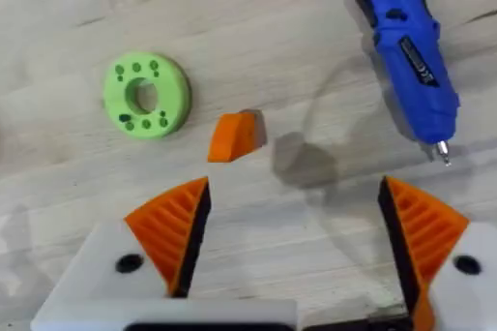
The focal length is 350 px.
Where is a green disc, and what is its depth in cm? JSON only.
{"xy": [140, 68], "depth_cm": 36.8}
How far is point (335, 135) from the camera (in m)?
0.358
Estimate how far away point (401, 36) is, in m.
0.295
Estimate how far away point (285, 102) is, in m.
0.360
